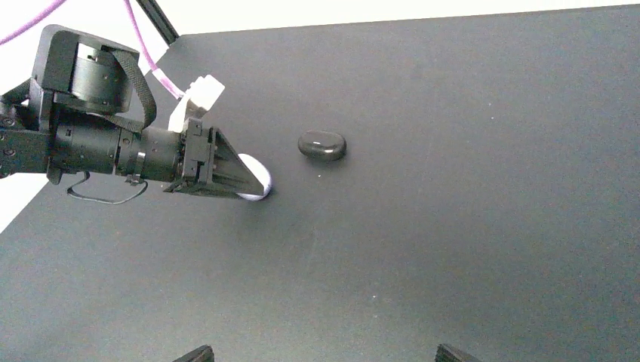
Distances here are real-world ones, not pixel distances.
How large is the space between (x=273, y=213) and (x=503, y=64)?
0.363 meters

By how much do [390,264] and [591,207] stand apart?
19.2 cm

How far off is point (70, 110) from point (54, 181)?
0.206ft

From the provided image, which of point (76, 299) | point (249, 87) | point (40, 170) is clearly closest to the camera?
point (40, 170)

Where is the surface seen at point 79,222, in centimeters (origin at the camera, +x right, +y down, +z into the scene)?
(-36.5, 6.2, 49.8)

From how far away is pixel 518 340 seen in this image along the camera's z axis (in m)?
0.259

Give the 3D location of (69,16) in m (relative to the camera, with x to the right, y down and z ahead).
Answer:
(-0.491, -0.330, 0.641)

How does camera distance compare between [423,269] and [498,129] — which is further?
[498,129]

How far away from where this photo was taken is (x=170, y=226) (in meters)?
0.437

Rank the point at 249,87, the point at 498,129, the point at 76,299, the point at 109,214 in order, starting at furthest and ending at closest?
1. the point at 249,87
2. the point at 109,214
3. the point at 76,299
4. the point at 498,129

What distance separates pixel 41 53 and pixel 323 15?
1.618 feet

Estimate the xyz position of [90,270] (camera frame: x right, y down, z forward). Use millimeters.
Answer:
(-302, 119, 434)

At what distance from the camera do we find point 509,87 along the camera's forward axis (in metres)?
0.408

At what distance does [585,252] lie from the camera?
0.922ft

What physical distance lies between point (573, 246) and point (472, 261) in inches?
3.34

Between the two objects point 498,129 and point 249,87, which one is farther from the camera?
point 249,87

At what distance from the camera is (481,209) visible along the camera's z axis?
0.329 m

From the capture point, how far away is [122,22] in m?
0.734

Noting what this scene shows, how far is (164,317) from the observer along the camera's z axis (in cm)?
36.1

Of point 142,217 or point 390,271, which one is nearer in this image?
point 390,271

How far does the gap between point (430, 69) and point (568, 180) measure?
0.234 meters

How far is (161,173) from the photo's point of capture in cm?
31.6

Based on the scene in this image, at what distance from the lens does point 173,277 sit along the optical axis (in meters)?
0.389
